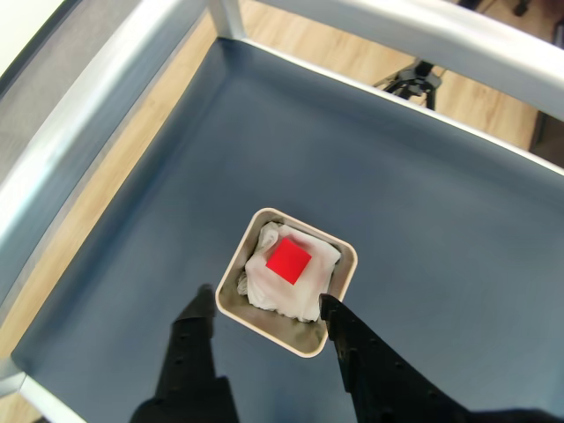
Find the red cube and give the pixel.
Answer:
(288, 263)

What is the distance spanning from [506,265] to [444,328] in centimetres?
9.3

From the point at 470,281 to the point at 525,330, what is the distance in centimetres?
7.0

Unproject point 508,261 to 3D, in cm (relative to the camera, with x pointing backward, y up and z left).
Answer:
(-22.2, -5.2, -24.1)

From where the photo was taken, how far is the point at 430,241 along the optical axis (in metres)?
0.23

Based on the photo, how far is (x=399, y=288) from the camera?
221mm

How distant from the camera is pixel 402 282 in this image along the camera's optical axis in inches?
8.75

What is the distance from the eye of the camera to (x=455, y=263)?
0.22 metres

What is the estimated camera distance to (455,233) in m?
0.23

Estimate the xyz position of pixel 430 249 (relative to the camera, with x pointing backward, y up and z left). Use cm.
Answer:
(-22.7, -4.0, -16.2)

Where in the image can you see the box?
(339,292)

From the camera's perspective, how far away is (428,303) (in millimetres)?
218

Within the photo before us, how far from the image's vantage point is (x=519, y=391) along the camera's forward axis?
0.20 m

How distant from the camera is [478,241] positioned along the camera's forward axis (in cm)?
22.7
